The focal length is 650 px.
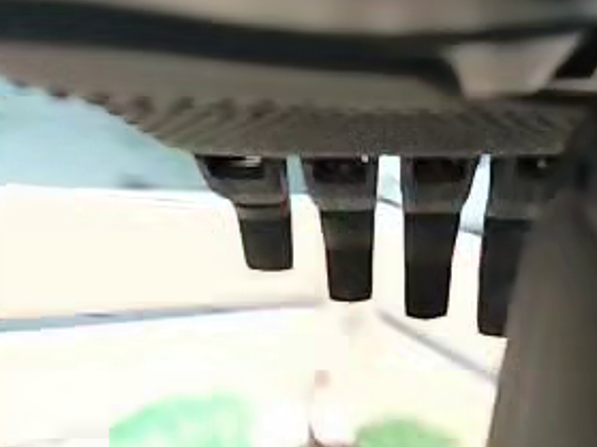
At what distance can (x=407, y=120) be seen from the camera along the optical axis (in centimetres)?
7.4

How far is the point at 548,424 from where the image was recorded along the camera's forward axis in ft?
0.192

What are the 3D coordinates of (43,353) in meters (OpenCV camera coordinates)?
(-0.124, 0.065, 0.328)

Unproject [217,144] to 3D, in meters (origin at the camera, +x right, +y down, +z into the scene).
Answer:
(-0.010, -0.010, 0.089)

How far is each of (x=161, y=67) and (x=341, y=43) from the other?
0.017m

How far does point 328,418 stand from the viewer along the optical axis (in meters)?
0.388

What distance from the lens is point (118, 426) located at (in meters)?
0.215

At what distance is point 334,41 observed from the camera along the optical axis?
5.7 centimetres

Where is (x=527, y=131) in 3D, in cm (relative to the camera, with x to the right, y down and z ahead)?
(2.4, -1.0, 7.0)

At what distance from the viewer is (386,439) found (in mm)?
260

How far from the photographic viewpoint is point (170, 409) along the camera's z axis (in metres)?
0.218

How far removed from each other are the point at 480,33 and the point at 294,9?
1.5 cm

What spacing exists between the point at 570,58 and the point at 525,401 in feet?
0.105

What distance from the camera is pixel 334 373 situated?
41.3 cm

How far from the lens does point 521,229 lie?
0.348 ft
